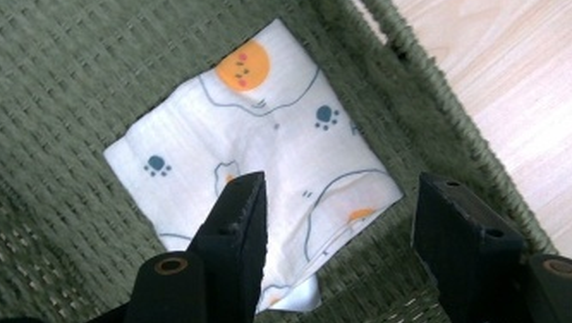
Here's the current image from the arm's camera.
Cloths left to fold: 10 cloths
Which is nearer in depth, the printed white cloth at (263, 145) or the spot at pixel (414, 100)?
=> spot at pixel (414, 100)
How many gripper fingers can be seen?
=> Two gripper fingers can be seen.
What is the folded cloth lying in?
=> The folded cloth is lying in a green woven basket.
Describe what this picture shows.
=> A folded white cloth with a printed pattern lies in a green woven basket on a light wooden surface, with two black gripper fingers in the foreground.
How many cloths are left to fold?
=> 10 cloths
